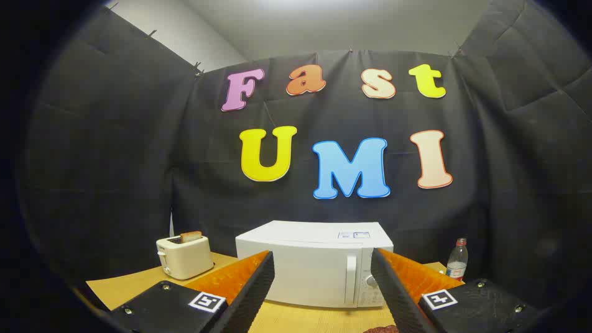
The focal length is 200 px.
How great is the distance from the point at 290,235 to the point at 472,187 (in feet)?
2.449

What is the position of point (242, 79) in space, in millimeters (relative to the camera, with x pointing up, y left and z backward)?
(617, 349, -1143)

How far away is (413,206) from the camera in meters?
0.706

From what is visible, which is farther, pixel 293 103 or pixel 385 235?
pixel 293 103

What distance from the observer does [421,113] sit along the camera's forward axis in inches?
31.58

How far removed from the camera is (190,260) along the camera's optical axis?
58.1 cm

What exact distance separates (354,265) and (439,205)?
0.528 meters

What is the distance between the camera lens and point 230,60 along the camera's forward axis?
204.6cm

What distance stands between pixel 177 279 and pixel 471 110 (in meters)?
1.510

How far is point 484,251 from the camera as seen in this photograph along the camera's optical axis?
50.1 cm

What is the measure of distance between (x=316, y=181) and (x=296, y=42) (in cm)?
207.8

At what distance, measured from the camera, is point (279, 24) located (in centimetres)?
173.3

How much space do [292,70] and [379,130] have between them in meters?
0.660

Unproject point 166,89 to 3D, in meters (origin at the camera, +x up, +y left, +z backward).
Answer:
(0.535, 0.817, -0.981)

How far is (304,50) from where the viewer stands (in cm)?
210.3

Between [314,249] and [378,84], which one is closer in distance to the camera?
[314,249]

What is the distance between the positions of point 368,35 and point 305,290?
2480 mm

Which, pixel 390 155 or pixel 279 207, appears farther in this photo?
pixel 279 207

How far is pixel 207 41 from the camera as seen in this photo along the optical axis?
5.303 ft

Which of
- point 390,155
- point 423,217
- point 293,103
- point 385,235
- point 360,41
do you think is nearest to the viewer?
point 385,235

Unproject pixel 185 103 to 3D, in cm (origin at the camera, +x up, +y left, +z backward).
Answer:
(47.0, 74.3, -114.0)

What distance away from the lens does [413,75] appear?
87.3cm

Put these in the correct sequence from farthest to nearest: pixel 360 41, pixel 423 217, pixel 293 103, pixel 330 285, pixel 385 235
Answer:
pixel 360 41
pixel 293 103
pixel 423 217
pixel 385 235
pixel 330 285
